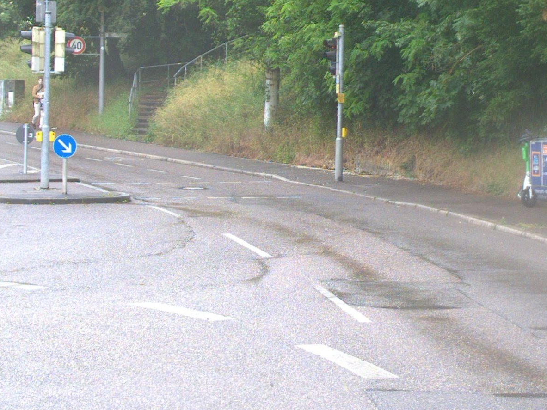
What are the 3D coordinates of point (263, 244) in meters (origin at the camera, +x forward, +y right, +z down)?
(20.33, -0.13, 0.50)

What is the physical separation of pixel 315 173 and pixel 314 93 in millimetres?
3601

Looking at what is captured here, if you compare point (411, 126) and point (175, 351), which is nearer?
point (175, 351)

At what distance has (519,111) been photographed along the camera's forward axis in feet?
101

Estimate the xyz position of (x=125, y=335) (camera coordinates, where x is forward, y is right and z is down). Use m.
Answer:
(12.03, -1.12, 0.98)

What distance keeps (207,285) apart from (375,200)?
1429 centimetres

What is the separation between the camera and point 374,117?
38115mm

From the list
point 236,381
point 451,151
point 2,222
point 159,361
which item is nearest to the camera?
point 236,381

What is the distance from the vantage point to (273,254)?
19020 millimetres

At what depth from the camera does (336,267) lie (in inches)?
683

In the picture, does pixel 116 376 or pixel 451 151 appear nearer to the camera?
pixel 116 376

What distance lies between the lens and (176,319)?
13078 millimetres

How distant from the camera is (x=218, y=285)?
51.6 ft

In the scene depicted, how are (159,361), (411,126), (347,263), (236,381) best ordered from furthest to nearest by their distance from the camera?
(411,126) → (347,263) → (159,361) → (236,381)

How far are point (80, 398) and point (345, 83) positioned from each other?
89.8 ft

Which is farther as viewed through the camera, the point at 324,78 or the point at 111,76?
the point at 111,76

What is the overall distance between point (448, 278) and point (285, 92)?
25.8m

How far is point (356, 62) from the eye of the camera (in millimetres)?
33546

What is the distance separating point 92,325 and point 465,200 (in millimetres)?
16159

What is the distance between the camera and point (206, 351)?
11.3m

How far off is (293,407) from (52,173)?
25019 mm

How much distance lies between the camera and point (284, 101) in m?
42.2

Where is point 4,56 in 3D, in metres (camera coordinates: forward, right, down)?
(67.19, -11.36, -6.23)
